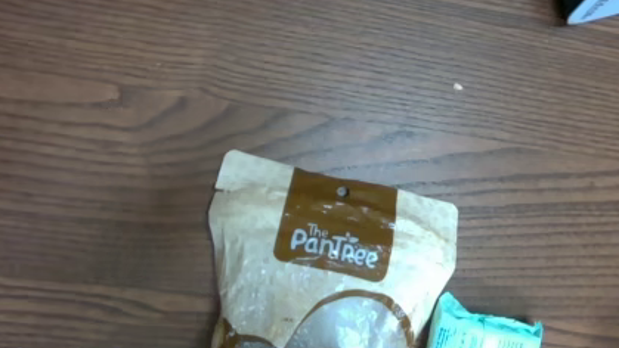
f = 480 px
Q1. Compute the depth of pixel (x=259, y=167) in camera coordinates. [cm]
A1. About 30.9 centimeters

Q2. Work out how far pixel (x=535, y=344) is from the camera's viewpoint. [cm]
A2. About 28.9 centimeters

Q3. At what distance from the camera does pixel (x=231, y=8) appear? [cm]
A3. About 31.9 centimeters

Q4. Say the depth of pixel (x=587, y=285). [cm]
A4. About 32.1 centimeters

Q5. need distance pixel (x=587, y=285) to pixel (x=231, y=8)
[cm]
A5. About 31.0 centimeters

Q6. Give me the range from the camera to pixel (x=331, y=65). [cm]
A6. About 32.0 centimeters

